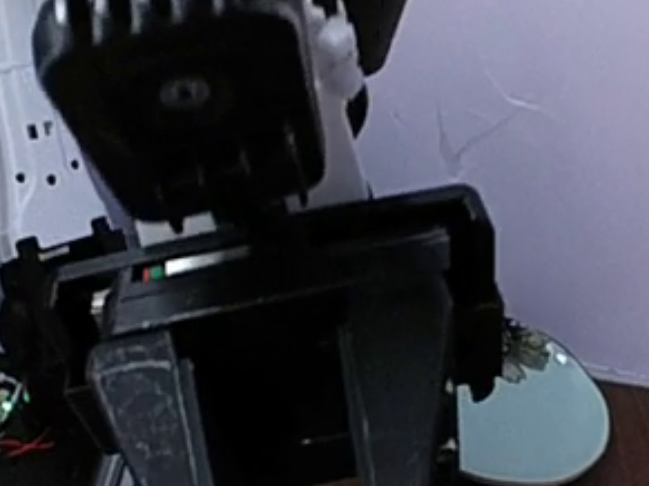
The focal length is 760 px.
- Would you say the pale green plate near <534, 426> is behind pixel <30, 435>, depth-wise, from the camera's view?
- Yes.
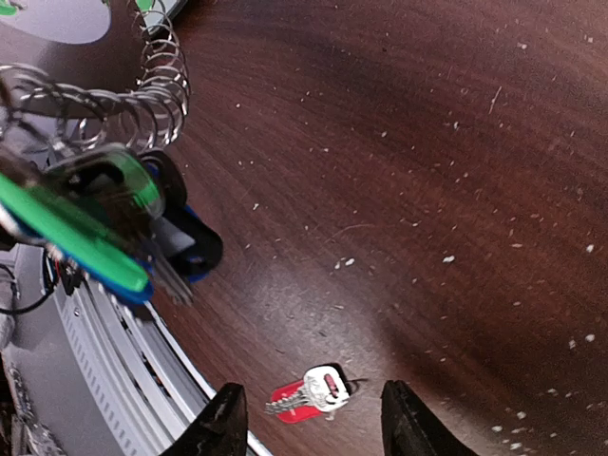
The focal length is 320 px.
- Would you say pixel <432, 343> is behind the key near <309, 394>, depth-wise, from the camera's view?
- No.
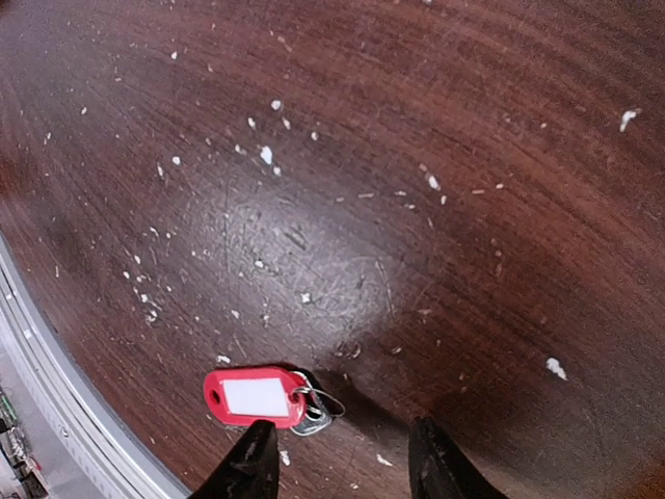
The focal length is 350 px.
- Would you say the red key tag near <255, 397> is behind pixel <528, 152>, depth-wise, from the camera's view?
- Yes.
